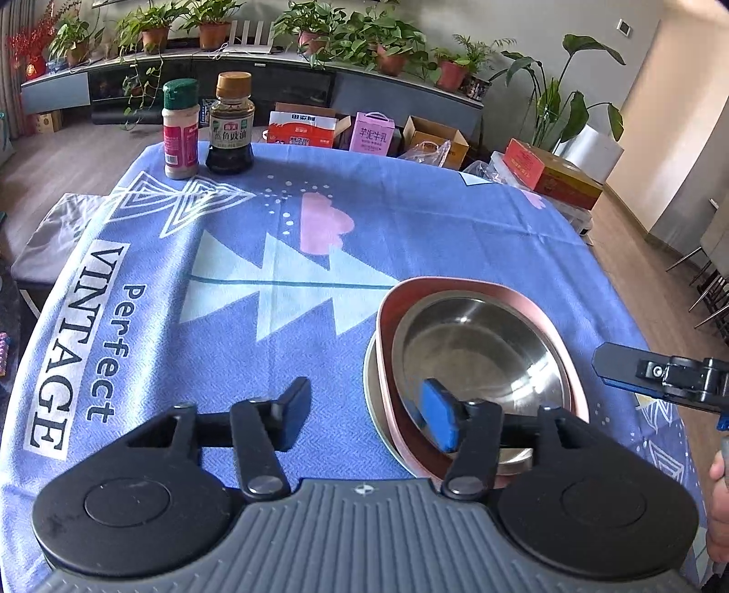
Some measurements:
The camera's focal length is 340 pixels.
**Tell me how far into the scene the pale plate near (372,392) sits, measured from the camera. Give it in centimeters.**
16.4 cm

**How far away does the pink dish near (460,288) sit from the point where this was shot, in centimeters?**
20.3 cm

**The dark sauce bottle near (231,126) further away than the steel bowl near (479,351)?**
yes

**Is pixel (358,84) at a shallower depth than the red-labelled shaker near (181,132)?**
no

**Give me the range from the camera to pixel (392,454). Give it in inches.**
5.9 in

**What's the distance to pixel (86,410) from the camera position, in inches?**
4.9 in

